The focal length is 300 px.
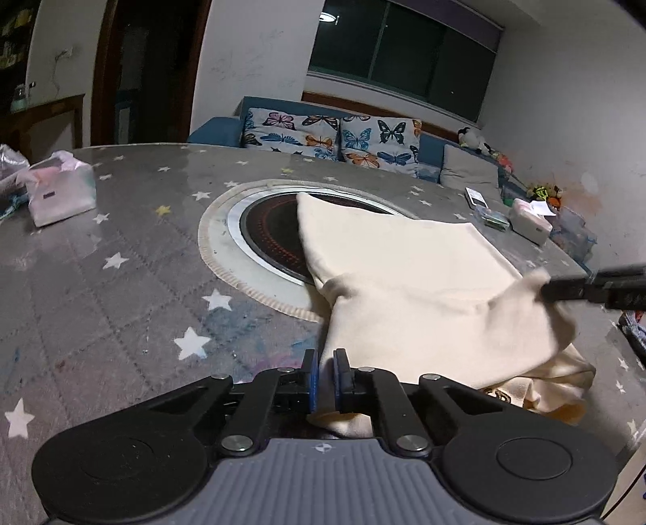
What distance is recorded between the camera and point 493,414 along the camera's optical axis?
65 mm

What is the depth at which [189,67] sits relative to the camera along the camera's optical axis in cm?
153.4

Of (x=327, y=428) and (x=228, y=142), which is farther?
(x=228, y=142)

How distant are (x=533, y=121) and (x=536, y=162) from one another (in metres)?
0.435

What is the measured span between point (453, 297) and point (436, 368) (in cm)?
10.7

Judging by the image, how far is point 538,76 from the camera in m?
1.788

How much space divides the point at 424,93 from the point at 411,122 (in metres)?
1.109

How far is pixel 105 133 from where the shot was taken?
1.742 meters

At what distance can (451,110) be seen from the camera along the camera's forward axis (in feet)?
8.814

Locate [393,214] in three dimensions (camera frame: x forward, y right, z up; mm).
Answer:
(437, 103, 104)

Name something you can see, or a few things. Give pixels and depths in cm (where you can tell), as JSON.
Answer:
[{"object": "pink tissue pack", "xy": [61, 190]}, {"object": "cream garment", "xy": [408, 283]}, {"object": "round hob", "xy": [275, 234], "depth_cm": 31.1}, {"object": "grey star-patterned table", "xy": [121, 283], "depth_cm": 19.4}, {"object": "tissue box", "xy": [529, 220], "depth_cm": 52.1}]

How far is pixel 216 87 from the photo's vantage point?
1.679 metres

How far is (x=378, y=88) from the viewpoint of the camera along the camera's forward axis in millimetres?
2296

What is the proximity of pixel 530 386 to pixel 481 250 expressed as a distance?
9.88 inches

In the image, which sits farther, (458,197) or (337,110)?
(337,110)

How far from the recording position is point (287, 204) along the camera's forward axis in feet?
1.245

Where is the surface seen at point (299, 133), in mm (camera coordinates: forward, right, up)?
(1761, -166, 970)

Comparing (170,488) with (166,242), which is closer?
(170,488)
